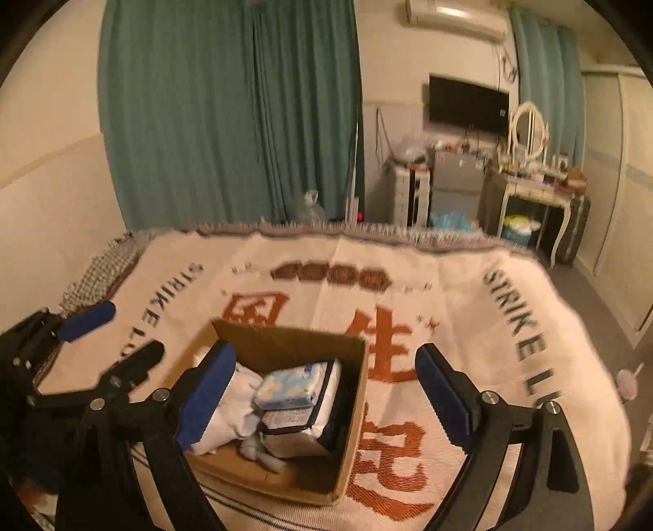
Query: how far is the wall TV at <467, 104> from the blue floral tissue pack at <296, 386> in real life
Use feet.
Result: Just about 7.3 ft.
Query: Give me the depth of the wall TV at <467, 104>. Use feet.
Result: Depth: 4.7 ft.
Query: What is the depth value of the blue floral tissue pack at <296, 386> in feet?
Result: 0.8 ft.
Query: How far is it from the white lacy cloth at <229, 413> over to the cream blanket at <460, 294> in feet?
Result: That's roughly 1.4 ft.
